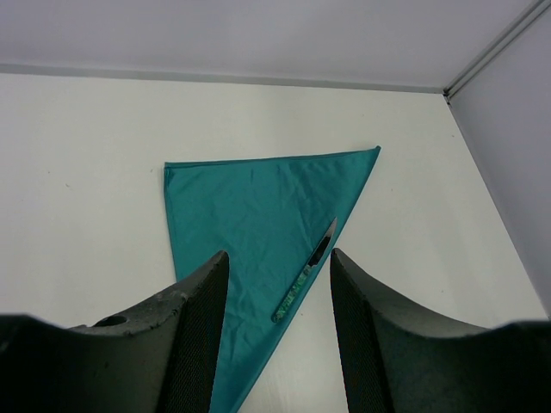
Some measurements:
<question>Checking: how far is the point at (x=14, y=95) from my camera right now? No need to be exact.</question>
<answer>About 57 cm.</answer>
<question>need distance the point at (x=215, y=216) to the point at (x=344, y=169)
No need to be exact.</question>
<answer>About 30 cm.</answer>
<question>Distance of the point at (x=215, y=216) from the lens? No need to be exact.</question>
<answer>About 59 cm.</answer>
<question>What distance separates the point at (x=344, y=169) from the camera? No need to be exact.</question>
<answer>About 72 cm.</answer>
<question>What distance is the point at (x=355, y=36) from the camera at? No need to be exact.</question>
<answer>About 71 cm.</answer>
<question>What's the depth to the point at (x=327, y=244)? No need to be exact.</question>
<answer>About 63 cm.</answer>
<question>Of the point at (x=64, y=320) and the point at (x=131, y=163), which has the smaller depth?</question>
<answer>The point at (x=64, y=320).</answer>
